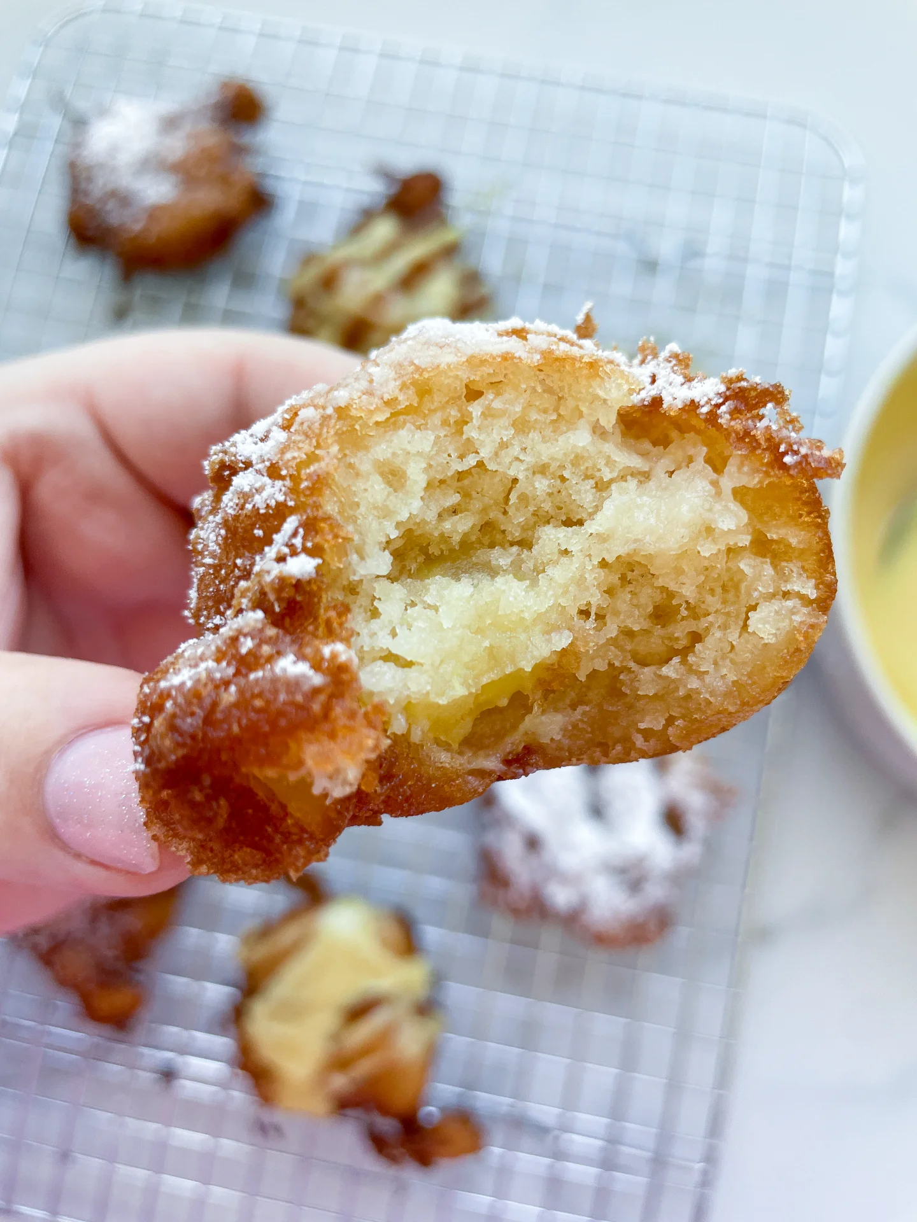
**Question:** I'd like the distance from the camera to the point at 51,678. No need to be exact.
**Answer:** roughly 15 centimeters

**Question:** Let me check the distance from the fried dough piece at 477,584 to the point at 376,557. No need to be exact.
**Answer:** roughly 1 centimeter

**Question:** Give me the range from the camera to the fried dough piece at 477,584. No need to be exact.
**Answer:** roughly 13 centimeters

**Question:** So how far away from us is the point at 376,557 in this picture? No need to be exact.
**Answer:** roughly 12 centimeters

